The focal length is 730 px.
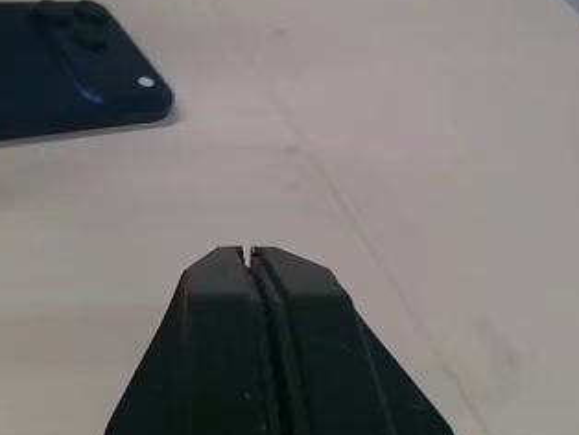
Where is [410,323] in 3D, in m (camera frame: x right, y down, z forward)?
(0.044, 0.040, 0.282)

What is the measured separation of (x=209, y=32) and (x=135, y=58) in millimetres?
71

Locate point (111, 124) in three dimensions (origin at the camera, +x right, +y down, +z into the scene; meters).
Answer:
(-0.071, -0.037, 0.285)

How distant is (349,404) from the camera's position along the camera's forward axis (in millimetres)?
67

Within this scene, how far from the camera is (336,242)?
0.296 metres

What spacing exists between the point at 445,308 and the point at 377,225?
0.044 meters

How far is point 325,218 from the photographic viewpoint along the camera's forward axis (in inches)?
11.96

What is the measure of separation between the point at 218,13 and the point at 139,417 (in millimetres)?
347

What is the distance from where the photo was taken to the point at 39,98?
26.4cm

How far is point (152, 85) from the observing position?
0.302 metres

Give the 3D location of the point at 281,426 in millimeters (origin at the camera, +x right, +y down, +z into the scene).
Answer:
(-1, 19, 65)

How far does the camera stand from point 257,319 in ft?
0.246

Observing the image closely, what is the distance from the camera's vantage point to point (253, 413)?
64 millimetres

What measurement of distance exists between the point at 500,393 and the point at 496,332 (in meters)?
0.030

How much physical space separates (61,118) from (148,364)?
215mm

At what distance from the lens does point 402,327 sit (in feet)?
0.915

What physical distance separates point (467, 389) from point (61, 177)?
164 millimetres

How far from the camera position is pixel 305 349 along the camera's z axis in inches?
2.78
